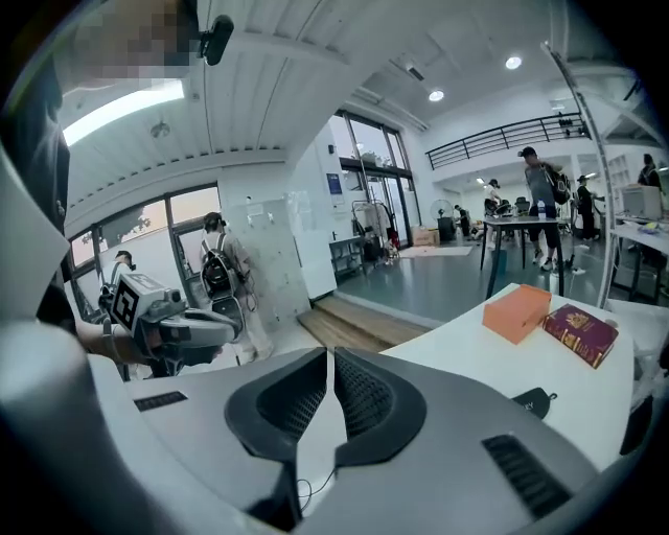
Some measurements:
> Depth check: is the spot at <344, 157> in front of the spot at <400, 132> from the camera's point of view? Return a boolean.
true
> Give me the range from the camera to the spot at <232, 161>.
2.09 metres
> Given the spot at <266, 163> and the spot at <280, 345>, return the one closer to the camera.
the spot at <280, 345>
> Depth reading at the spot at <200, 178>?
2.04 metres
